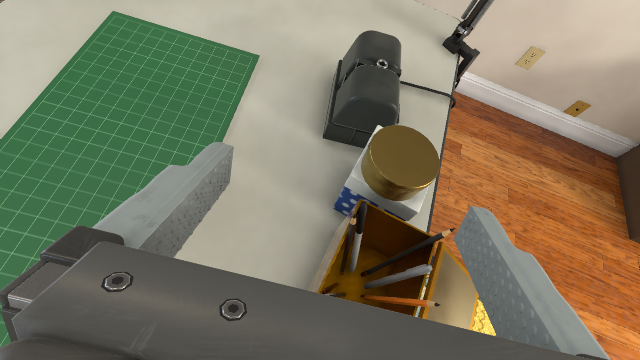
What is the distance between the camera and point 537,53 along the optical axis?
64.90 inches

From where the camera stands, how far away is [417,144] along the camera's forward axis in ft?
1.39

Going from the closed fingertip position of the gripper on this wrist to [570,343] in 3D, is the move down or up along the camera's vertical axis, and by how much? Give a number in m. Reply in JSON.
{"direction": "down", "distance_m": 0.037}

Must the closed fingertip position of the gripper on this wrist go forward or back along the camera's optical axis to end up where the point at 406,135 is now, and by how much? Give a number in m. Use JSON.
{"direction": "forward", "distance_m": 0.276}

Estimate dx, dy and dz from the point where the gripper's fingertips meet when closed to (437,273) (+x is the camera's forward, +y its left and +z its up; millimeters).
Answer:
(243, -130, -108)

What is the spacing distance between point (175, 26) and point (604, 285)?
2046 mm

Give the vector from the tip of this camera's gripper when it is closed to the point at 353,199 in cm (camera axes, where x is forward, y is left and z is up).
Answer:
(33.2, -3.7, -2.3)

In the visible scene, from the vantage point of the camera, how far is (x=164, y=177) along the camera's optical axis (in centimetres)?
11.0

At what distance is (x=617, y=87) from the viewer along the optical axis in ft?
5.45

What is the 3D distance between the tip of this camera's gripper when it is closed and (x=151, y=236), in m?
0.09

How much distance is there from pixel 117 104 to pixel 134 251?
1.934 feet

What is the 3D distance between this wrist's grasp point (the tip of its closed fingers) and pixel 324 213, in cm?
38.4

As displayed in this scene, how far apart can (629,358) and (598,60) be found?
1.37 m

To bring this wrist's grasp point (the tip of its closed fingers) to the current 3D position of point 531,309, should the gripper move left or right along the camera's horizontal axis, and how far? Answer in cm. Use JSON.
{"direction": "right", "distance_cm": 5.0}

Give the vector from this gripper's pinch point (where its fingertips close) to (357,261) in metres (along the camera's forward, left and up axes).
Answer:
(0.351, -0.045, -0.120)

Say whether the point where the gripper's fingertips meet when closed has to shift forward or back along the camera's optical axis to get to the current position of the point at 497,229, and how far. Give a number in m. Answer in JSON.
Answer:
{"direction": "back", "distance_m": 0.020}

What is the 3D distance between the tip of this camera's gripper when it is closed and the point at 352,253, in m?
0.33

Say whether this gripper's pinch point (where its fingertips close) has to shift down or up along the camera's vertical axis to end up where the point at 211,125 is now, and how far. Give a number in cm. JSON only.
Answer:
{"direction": "up", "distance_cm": 10.2}

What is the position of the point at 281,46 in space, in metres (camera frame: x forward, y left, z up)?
(0.693, 0.083, 0.286)

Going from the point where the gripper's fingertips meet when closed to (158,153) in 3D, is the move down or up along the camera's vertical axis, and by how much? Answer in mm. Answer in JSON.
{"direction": "up", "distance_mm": 49}
